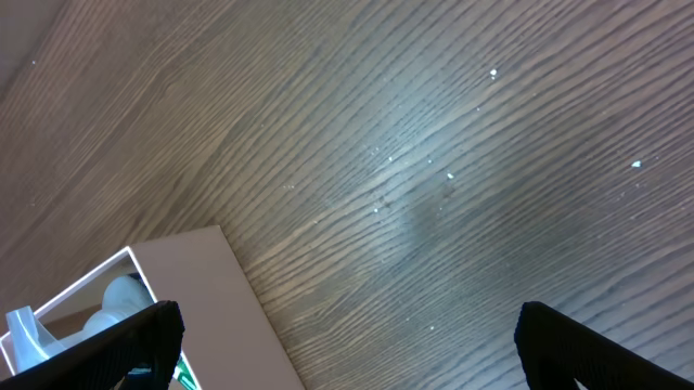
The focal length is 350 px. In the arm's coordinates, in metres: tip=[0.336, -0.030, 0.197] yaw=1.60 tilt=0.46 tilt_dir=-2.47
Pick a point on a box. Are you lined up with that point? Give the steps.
Box: pixel (187, 265)
Spot straight below the gripper: (416, 219)
Gap right in the image: about -0.183 m
Gap up in the image: about -0.039 m
Image right, in the arm's axes = (cos(yaw), sin(yaw)) = (cos(1.60), sin(1.60)) = (-0.029, 1.000)
Image up, in the arm's axes = (-sin(yaw), cos(yaw)) = (-1.000, -0.029)
Move = gap right * image right + gap up * image up = -0.183 * (-0.029, 1.000) + (-0.039) * (-1.000, -0.029) = (0.044, -0.182) m
Target = tip + move = (0.336, -0.030) + (0.044, -0.182) = (0.380, -0.212) m
Length of the move = sqrt(0.044^2 + (-0.182)^2) = 0.187 m
Lined up (within 0.02 m)? 0.187 >= 0.02, so no
